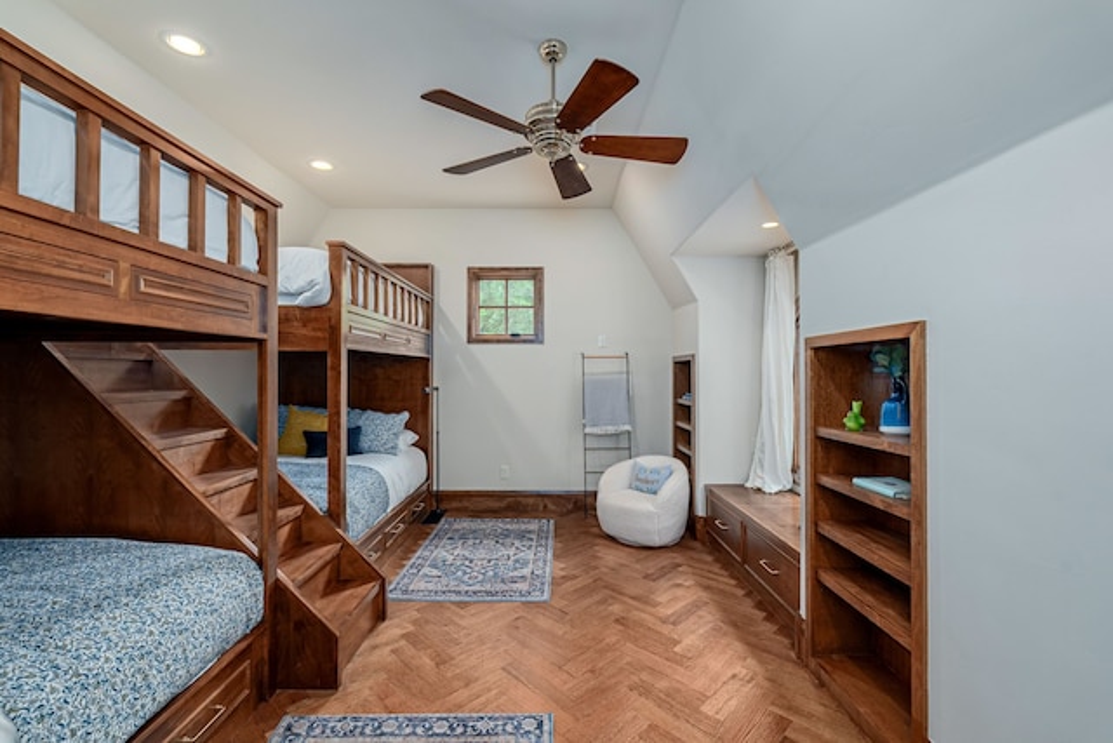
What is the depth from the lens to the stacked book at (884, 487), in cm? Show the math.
Edge pixels: (851, 479), (911, 491)
Real size across the view: about 23.0 cm
Size in pixels = sqrt((911 - 851)^2 + (491 - 479)^2) = 61 px
Focal length: about 470 px
Distance from the camera = focal length * real size / size in pixels = 470 * 23.0 / 61 = 177.2 cm
